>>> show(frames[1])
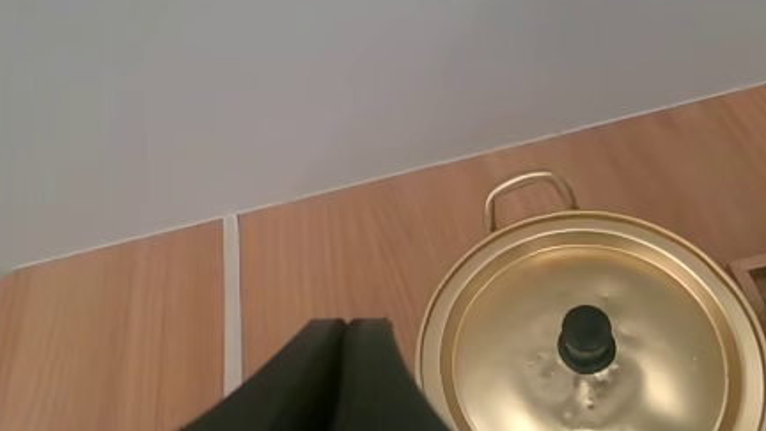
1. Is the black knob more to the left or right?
Right
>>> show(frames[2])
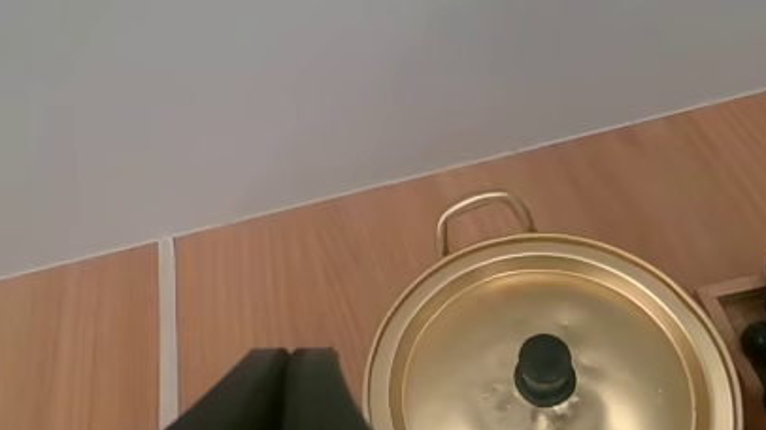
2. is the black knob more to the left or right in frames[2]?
Right
